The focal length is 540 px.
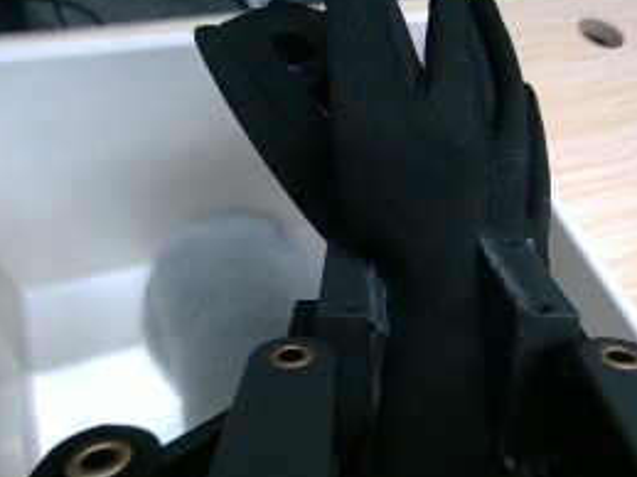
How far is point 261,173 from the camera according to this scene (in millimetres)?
282

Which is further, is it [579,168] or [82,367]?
[579,168]

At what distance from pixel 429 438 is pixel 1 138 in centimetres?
20.7

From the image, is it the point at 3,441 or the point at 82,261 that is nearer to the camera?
the point at 3,441

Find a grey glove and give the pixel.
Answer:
(217, 296)

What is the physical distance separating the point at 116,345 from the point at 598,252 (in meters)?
0.311

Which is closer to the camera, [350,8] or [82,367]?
[350,8]

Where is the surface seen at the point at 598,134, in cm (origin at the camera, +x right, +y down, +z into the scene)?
(23.5, -8.8, 42.5)

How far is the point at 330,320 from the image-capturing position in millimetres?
78

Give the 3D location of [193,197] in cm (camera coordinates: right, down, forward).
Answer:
(-6.3, -2.1, 28.1)

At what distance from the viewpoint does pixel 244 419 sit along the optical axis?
2.45 inches

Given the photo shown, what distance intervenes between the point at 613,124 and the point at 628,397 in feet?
1.467

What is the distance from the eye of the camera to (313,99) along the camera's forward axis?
124mm

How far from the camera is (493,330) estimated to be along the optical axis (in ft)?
0.276

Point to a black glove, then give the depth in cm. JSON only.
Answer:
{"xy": [414, 190], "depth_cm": 9.3}

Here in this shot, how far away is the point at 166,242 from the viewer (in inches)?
11.60

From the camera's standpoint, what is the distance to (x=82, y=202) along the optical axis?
260 millimetres

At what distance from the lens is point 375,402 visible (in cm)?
8.2

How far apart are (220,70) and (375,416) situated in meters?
0.080
